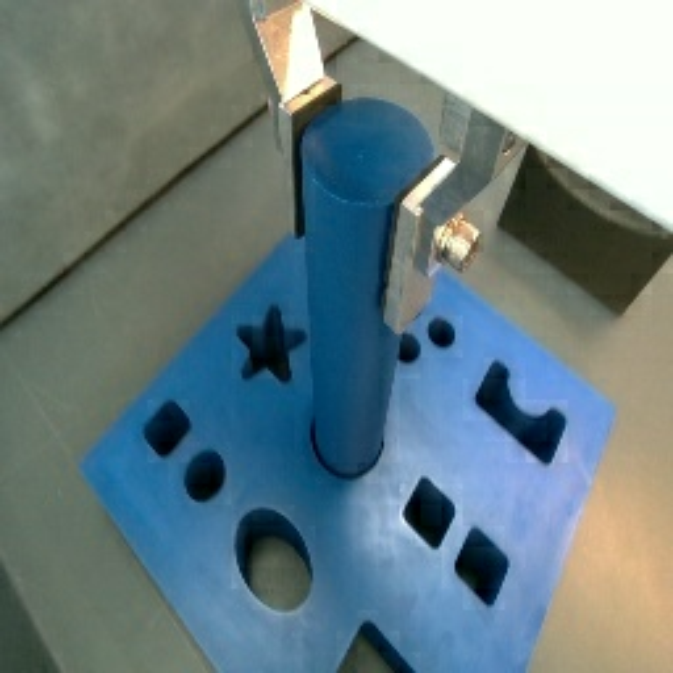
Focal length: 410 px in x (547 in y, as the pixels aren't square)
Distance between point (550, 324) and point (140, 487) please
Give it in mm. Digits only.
315
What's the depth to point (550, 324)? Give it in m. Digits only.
0.338
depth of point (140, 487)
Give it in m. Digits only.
0.222
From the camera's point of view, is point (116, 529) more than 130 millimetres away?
Yes
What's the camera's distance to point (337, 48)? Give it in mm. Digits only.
479
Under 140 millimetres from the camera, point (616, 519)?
No
